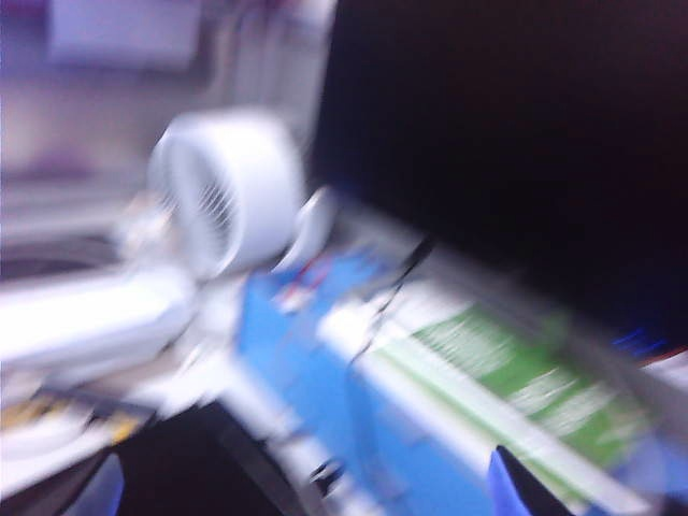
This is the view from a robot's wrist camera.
1. Which object, the surface at (83,426) or the surface at (455,406), has more distance to the camera?
the surface at (83,426)
2. What distance separates the surface at (83,426) from the surface at (406,398)? Round it.
approximately 31 centimeters
3. Need depth of the surface at (386,261) from the camera. Round it.
approximately 57 centimeters
4. the camera and the surface at (640,294) less than 20 centimeters apart?
no
5. The surface at (598,101) or the surface at (406,398), which one's closer?
the surface at (598,101)
